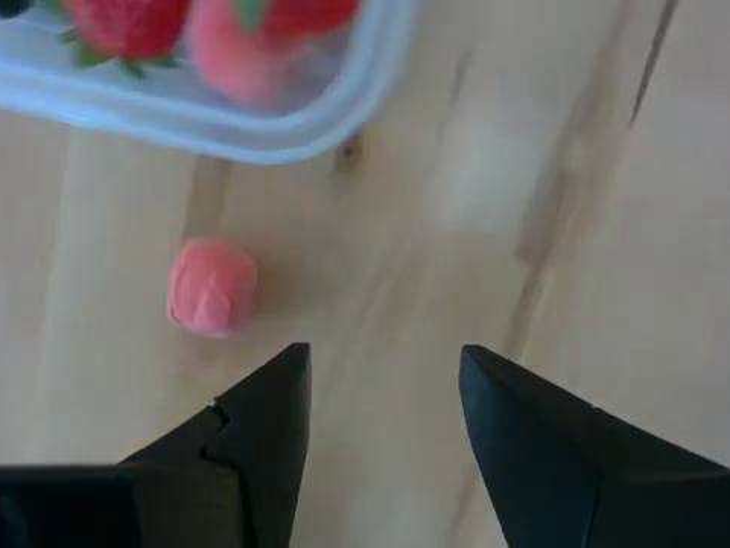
Q: How far left/right, up/down and in/out from the fingertips is the red strawberry at (130, 29)?
A: 0.067 m right; 0.074 m down; 0.050 m forward
B: 0.067 m left; 0.074 m down; 0.050 m forward
C: 0.067 m left; 0.074 m up; 0.050 m forward
D: 0.067 m right; 0.074 m up; 0.050 m forward
A: C
